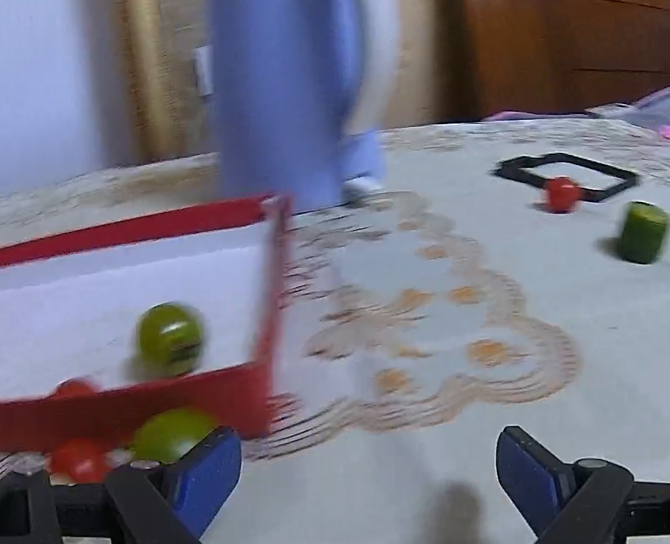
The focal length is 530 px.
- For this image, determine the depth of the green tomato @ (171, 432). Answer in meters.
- Looks like 0.168 m.
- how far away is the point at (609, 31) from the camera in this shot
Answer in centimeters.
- Close to 105.1 cm.
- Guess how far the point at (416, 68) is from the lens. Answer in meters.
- Roughly 1.046 m.
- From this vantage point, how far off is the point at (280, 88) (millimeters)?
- Around 392 mm.
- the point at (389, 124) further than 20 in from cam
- Yes
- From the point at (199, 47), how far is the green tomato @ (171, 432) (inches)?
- Close to 33.6 in.
